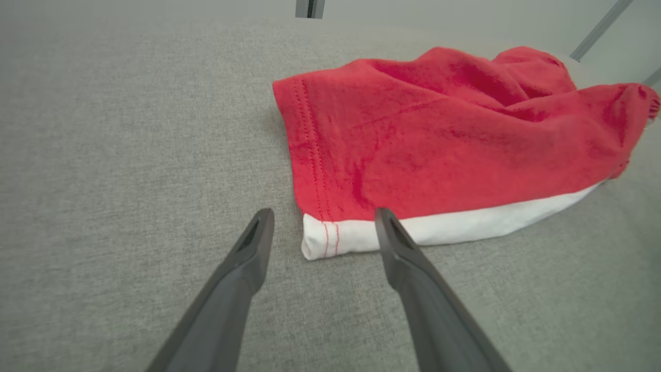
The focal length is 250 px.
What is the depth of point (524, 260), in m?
0.156
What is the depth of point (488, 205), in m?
0.153
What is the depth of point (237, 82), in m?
0.192
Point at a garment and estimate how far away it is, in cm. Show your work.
Pixel: (460, 138)
Opposite edges: (459, 51), (488, 237)
Size in the image = √((488 − 459)² + (237 − 51)²) = 188 px
Real size ≈ 11.6 cm
Distance from the camera = focal length × real size ÷ size in the image = 250 × 11.6 ÷ 188 = 15.4 cm
